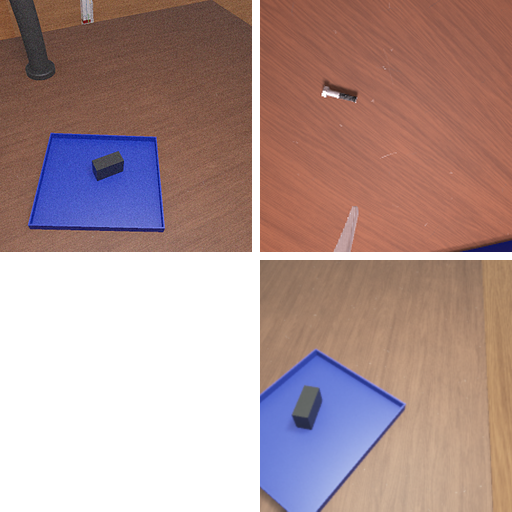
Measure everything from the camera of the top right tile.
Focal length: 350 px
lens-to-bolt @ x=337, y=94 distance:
256 mm
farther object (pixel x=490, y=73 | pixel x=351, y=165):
pixel x=351, y=165
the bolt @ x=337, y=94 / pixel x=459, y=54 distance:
93 mm
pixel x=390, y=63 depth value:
245 mm
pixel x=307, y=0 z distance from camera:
226 mm
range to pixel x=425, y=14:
223 mm
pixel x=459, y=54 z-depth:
235 mm
